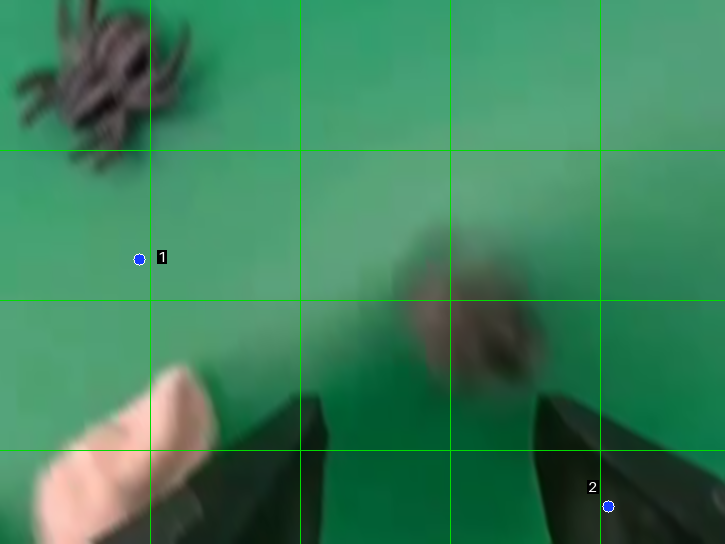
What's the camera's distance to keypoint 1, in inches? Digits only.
4.8
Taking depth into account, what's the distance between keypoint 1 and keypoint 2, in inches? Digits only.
3.4
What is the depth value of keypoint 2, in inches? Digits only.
3.1
